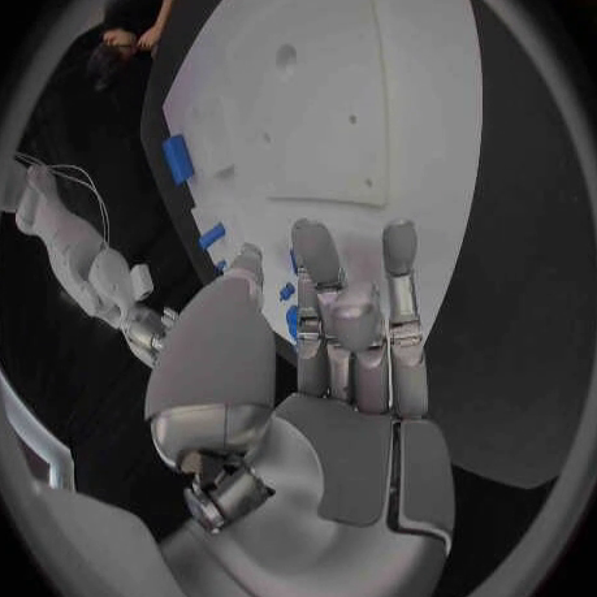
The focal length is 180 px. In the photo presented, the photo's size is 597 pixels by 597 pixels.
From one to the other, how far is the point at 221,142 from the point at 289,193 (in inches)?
3.61

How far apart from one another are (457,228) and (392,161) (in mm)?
51

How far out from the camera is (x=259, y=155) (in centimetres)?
13.6

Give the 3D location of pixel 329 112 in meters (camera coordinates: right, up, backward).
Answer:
(0.019, 0.090, -0.085)

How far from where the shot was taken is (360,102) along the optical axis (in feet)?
0.236

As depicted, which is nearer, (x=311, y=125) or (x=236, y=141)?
(x=311, y=125)

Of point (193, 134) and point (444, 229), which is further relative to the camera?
point (193, 134)

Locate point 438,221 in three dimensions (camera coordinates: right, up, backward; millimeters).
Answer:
(85, 37, -84)

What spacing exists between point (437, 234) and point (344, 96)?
8.7 cm

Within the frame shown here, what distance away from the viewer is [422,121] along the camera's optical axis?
0.062 meters

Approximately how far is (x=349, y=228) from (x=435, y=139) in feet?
0.249

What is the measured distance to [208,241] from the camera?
220 mm

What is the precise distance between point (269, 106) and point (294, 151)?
36 millimetres

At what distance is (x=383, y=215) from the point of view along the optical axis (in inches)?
4.20

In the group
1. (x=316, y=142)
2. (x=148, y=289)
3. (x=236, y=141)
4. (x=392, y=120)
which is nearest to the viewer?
(x=392, y=120)

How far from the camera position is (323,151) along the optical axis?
0.102 m

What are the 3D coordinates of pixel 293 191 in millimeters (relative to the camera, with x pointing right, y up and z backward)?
(-4, 70, -136)

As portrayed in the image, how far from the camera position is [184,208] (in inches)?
14.13

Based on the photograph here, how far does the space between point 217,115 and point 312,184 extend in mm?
124

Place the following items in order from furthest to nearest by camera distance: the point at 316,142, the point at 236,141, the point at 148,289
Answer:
the point at 148,289, the point at 236,141, the point at 316,142

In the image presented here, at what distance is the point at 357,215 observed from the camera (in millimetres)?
118

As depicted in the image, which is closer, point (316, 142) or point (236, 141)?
point (316, 142)

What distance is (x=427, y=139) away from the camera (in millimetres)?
65
